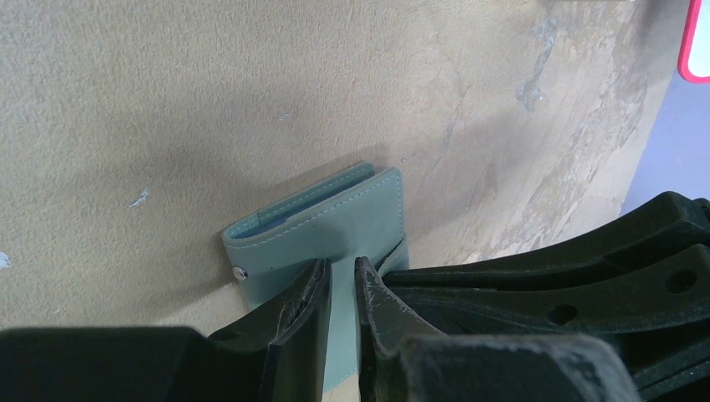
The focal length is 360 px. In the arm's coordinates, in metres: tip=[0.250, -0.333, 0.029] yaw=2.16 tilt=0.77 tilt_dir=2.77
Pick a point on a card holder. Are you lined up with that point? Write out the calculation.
Card holder: at (336, 222)
Going straight down, the gripper lands at: (312, 243)
Gap right in the image ~ 0.003 m
Gap up in the image ~ 0.016 m
Image right, in the arm's axes = (cos(yaw), sin(yaw)) = (cos(2.16), sin(2.16)) = (-0.556, 0.831)
Image up, in the arm's axes = (-sin(yaw), cos(yaw)) = (-0.831, -0.556)
Move = gap right * image right + gap up * image up = 0.003 * (-0.556, 0.831) + 0.016 * (-0.831, -0.556) = (-0.015, -0.006) m
Target = tip + move = (0.250, -0.333) + (-0.015, -0.006) = (0.235, -0.339) m
Distance to move = sqrt((-0.015)**2 + (-0.006)**2) = 0.016 m
Lined up (within 0.02 m)? 0.016 < 0.02, so yes
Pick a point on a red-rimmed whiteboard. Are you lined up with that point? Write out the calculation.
Red-rimmed whiteboard: at (693, 60)
Going straight down, the gripper lands at: (312, 243)
Gap right in the image ~ 0.343 m
Gap up in the image ~ 0.075 m
Image right, in the arm's axes = (cos(yaw), sin(yaw)) = (cos(2.16), sin(2.16)) = (-0.556, 0.831)
Image up, in the arm's axes = (-sin(yaw), cos(yaw)) = (-0.831, -0.556)
Move = gap right * image right + gap up * image up = 0.343 * (-0.556, 0.831) + 0.075 * (-0.831, -0.556) = (-0.253, 0.243) m
Target = tip + move = (0.250, -0.333) + (-0.253, 0.243) = (-0.003, -0.090) m
Distance to move = sqrt((-0.253)**2 + 0.243**2) = 0.351 m
Lined up (within 0.02 m)? 0.351 >= 0.02, so no
